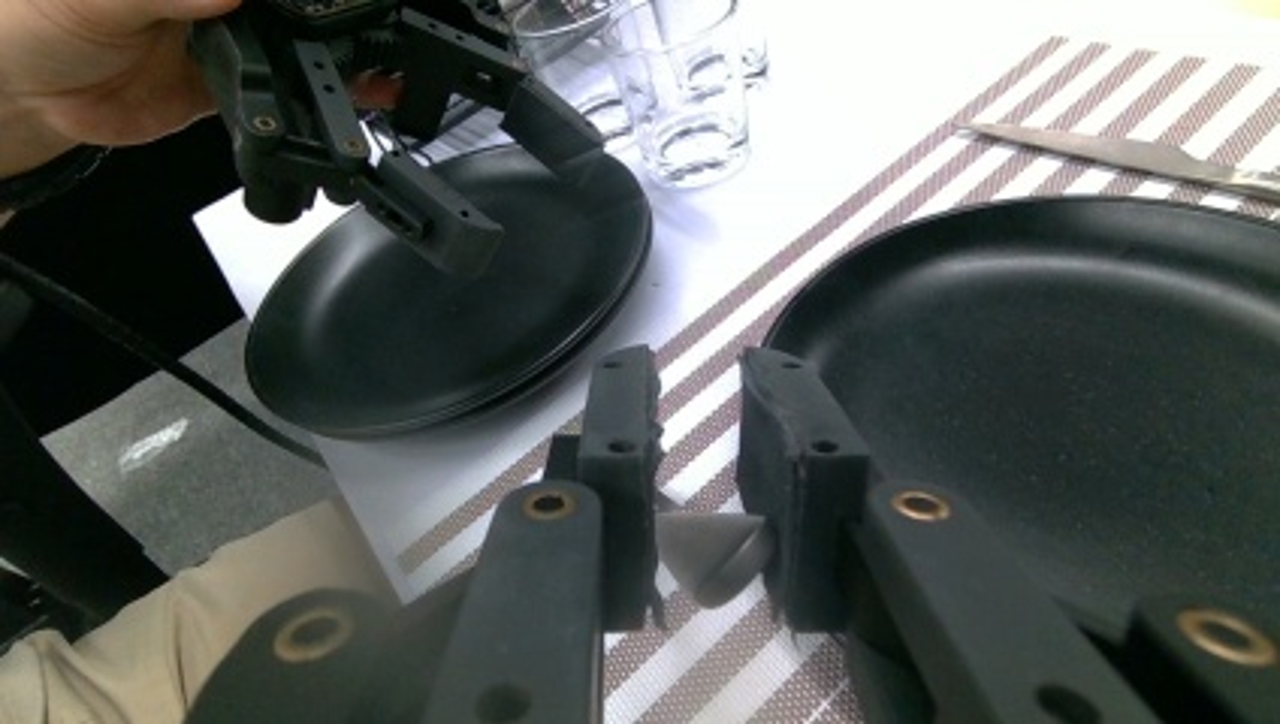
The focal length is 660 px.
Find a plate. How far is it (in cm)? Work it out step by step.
Location: (396, 348)
Opposite edges: (260, 397), (641, 193)
Size in the image = sqrt((641 - 260)**2 + (397 - 193)**2) = 432 px
Actual size ~ 20.2 cm
Depth = focal length * actual size / size in the image = 660 * 20.2 / 432 = 30.9 cm
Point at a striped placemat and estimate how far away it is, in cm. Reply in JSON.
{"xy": [726, 668], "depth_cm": 20.1}
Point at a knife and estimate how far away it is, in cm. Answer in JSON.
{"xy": [1127, 155], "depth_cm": 29.8}
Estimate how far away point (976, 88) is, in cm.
36.7
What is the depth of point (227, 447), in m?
1.374
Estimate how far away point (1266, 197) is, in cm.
26.4
